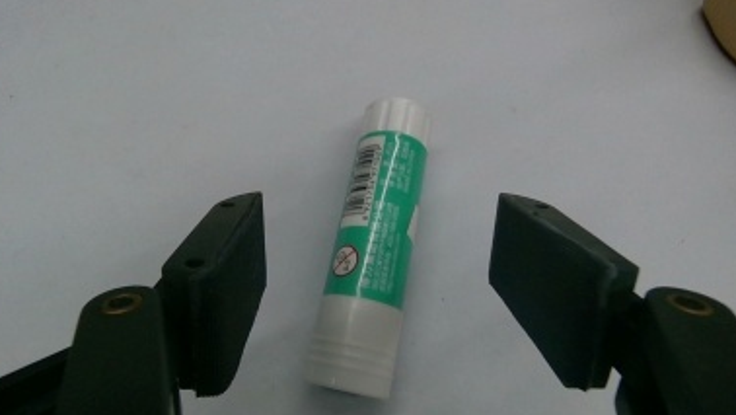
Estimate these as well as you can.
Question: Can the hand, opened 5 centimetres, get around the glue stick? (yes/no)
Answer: Yes

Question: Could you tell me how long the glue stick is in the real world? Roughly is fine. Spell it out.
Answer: Nine centimetres

